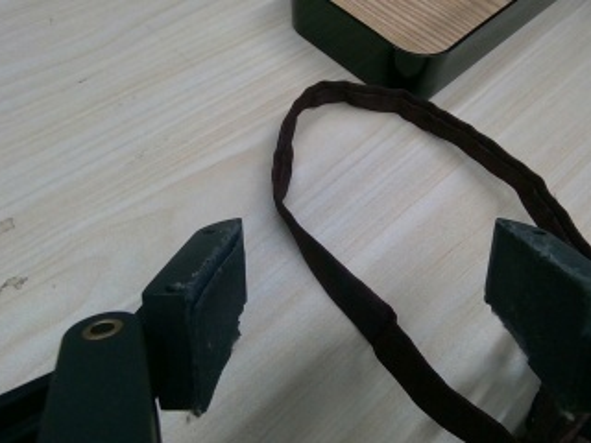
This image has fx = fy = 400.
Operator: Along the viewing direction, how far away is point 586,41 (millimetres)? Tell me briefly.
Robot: Relative to the camera, point 586,41 sits at a depth of 221 mm.
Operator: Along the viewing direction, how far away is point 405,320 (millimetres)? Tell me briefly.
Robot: Relative to the camera, point 405,320 sits at a depth of 147 mm.
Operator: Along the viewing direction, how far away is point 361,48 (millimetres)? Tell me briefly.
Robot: Relative to the camera, point 361,48 sits at a depth of 190 mm.
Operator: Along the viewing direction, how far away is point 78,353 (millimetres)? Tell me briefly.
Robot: Relative to the camera, point 78,353 sits at a depth of 65 mm.
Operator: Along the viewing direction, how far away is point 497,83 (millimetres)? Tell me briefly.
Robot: Relative to the camera, point 497,83 sits at a depth of 205 mm.
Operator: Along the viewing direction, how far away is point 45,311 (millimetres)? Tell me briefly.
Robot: Relative to the camera, point 45,311 sits at a depth of 152 mm.
